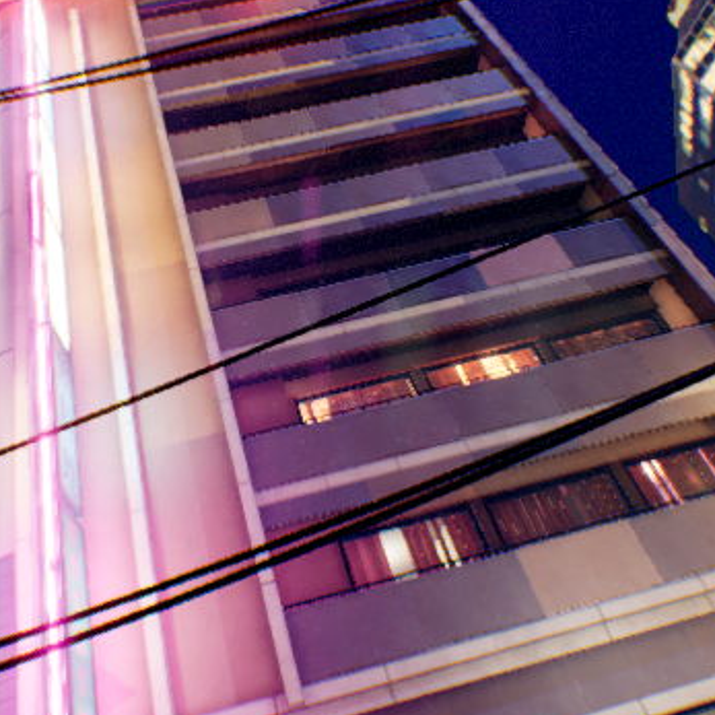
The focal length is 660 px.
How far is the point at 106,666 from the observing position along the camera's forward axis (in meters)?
10.5

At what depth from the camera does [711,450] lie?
49.3 feet

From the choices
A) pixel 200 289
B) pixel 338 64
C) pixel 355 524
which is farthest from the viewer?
pixel 338 64

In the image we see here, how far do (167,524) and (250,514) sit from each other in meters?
1.54

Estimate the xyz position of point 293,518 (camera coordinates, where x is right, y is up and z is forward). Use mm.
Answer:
(-1196, -2753, 11818)

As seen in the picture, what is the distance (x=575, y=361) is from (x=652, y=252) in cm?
369

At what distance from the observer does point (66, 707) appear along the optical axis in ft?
28.4

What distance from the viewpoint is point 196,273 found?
47.4 feet

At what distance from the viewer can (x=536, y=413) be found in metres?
13.3

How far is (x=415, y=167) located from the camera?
665 inches

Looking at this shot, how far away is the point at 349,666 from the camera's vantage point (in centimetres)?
1067

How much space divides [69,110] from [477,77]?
1197 centimetres

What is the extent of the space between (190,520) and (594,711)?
6853 mm

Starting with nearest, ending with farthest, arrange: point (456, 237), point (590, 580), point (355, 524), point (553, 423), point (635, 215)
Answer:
point (355, 524) → point (590, 580) → point (553, 423) → point (635, 215) → point (456, 237)

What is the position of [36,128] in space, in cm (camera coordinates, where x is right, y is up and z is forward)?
(-798, 571, 1493)

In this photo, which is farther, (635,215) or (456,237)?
(456,237)

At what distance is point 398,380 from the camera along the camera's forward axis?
50.7ft

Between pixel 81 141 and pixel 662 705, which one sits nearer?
pixel 662 705

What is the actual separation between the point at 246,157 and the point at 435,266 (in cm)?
592

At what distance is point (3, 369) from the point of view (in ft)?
43.4

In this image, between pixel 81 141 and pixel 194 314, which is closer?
pixel 194 314

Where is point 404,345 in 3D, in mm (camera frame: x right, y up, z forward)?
(979, 369, 15410)

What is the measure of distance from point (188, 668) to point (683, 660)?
7.59 meters
